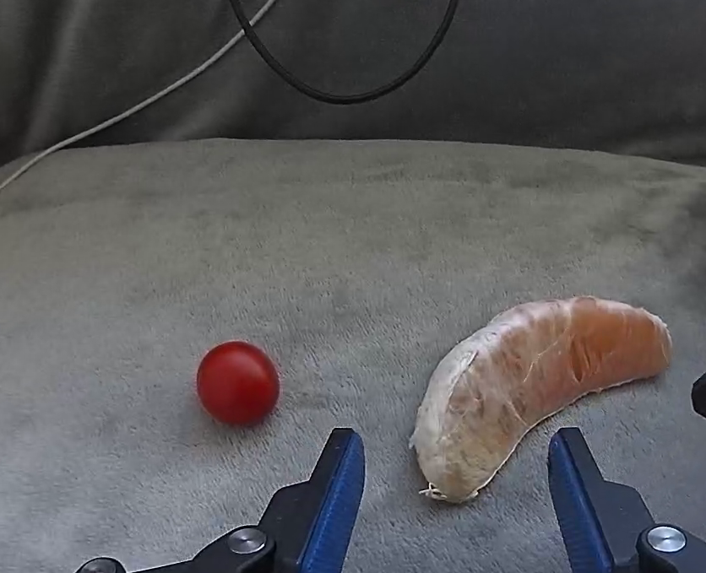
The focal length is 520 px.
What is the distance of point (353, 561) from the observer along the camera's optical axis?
0.127m

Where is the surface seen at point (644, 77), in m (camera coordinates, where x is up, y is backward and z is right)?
(0.132, -0.262, 0.171)

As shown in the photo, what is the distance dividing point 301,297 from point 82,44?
0.178 meters

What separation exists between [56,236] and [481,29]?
22.8 cm

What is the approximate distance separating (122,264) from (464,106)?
19.6 centimetres

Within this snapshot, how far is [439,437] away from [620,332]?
77 mm

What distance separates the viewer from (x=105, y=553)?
0.123 meters

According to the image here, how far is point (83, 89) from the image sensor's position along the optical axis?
9.28 inches

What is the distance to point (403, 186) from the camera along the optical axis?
0.234 meters

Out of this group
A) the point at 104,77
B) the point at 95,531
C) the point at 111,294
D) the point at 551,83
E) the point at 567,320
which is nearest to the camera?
the point at 95,531

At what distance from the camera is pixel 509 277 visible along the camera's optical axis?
20.1cm

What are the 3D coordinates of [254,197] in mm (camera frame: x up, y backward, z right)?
(39, -224, -44)

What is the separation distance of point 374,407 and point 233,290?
6.8cm

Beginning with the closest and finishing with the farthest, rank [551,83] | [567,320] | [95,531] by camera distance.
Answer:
1. [95,531]
2. [567,320]
3. [551,83]

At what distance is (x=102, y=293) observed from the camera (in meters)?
0.185

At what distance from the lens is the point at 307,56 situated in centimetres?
24.7

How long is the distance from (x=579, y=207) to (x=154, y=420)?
0.684 ft

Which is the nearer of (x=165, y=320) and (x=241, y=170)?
(x=165, y=320)

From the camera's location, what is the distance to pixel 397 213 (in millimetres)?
222

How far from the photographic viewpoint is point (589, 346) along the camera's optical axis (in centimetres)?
16.2

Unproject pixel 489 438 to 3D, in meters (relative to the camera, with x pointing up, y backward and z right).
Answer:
(-0.045, -0.145, 0.039)

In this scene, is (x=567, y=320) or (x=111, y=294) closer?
(x=567, y=320)

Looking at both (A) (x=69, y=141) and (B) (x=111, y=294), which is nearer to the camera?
(B) (x=111, y=294)
